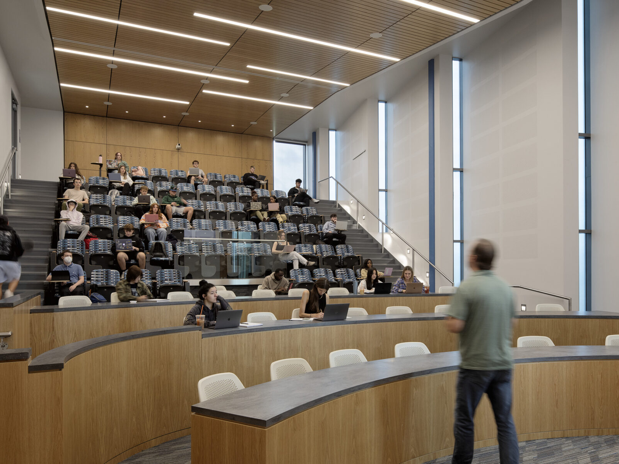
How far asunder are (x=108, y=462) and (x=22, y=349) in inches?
54.2

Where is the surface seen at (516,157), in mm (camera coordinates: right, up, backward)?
(4596, 1654, -11380)

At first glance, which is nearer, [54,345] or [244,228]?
[54,345]

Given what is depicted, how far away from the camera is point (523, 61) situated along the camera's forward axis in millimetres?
11270

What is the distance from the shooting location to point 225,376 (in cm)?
348

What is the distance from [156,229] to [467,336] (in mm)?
9274

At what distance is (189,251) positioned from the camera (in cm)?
1098

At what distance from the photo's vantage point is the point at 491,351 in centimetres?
331

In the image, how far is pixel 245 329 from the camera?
16.8 feet

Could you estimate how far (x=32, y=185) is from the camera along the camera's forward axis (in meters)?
14.0

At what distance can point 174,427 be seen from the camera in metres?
4.67

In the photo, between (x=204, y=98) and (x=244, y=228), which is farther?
(x=204, y=98)

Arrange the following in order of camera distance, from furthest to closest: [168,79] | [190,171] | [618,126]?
[190,171], [168,79], [618,126]

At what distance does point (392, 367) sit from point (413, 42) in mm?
9044

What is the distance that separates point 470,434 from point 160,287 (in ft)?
24.4

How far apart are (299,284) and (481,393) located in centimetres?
775

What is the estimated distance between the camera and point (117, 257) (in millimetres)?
9952

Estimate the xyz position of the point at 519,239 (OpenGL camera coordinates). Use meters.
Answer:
(4.58, -0.17, -11.19)

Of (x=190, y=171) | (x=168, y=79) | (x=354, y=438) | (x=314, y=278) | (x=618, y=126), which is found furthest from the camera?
(x=190, y=171)

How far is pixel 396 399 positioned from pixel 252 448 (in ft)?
4.76

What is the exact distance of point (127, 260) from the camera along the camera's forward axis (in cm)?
1019

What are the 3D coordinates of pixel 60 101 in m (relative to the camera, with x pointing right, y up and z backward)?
(-7.80, 4.08, -16.25)

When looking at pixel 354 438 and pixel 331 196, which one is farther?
pixel 331 196
